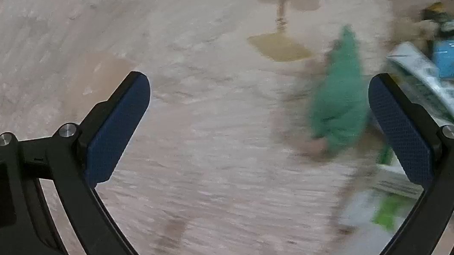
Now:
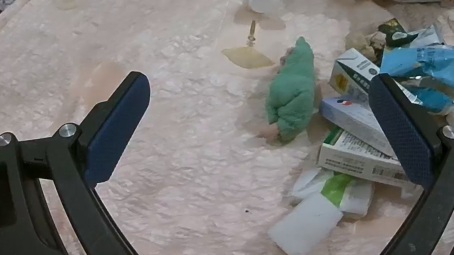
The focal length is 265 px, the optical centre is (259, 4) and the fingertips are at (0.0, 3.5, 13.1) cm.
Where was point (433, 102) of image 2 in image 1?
out of view
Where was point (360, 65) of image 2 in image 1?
[415, 63]
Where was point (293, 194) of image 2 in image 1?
[344, 221]
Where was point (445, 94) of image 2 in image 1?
out of view
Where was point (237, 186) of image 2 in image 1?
[278, 214]
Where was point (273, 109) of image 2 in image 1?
[321, 121]
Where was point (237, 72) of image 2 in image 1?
[268, 66]
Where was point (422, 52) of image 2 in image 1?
out of view
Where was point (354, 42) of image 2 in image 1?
[404, 32]
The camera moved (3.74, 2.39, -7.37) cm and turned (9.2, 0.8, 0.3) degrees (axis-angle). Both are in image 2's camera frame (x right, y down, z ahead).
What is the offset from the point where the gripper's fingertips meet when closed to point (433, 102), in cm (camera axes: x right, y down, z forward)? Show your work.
Match in image 1: out of view, so can't triangulate
Depth by eye ≈ 24.3 cm
Right of the camera ≈ 20.2 cm
Down from the camera ≈ 11.4 cm
Offset = (right, down, depth) - fingertips = (20.2, 11.4, 24.3) - (0.0, 3.5, 13.1) = (20.2, 7.9, 11.2) cm
Is that point where the fingertips would close? no
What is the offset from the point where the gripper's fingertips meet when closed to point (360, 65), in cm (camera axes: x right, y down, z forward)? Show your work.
Match in image 1: (415, 63)
Lens distortion: too large to triangulate
Depth by eye ≈ 29.8 cm
Right of the camera ≈ 12.2 cm
Down from the camera ≈ 7.3 cm
Offset = (right, down, depth) - fingertips = (12.2, 7.3, 29.8) - (0.0, 3.5, 13.1) = (12.2, 3.8, 16.7) cm
Is that point where the fingertips would close? no
